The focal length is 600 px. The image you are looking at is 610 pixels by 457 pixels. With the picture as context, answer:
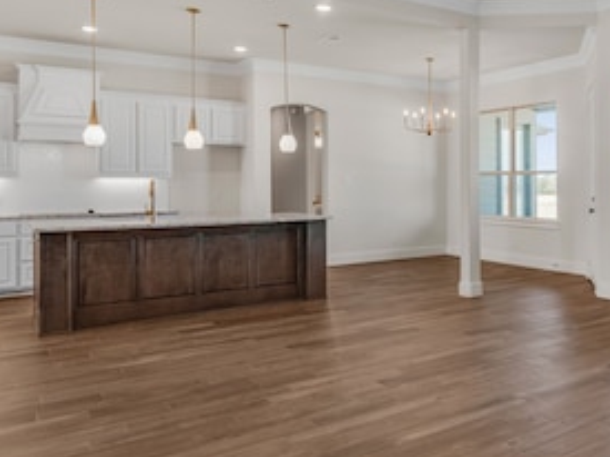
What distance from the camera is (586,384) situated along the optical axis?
353 centimetres

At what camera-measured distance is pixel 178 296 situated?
21.3 ft

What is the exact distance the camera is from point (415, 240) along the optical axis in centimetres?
1037

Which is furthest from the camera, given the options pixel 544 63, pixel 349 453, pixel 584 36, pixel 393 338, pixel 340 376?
pixel 544 63

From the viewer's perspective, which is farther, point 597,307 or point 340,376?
point 597,307

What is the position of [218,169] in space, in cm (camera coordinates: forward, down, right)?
(957, -91, -119)

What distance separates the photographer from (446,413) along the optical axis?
331cm

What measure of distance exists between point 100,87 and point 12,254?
232 centimetres

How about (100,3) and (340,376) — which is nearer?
(340,376)

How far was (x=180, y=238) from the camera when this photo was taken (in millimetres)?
6500

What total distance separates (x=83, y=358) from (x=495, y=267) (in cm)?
578

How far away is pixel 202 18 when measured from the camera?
698 centimetres

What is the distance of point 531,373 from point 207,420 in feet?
6.58

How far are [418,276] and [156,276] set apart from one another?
11.2 ft

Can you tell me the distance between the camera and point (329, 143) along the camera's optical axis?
31.5ft

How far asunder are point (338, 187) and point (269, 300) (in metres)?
3.28

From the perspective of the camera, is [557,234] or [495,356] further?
[557,234]

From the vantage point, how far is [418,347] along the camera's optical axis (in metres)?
4.65

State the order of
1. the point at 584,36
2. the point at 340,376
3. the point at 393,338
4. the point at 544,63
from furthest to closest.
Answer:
the point at 544,63 > the point at 584,36 > the point at 393,338 > the point at 340,376

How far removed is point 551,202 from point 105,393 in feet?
21.4

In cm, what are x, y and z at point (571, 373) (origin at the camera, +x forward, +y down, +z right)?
(376, 98, 177)

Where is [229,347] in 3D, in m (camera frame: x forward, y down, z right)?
(5.08, 0.92, -0.52)

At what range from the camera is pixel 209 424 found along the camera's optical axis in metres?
3.50
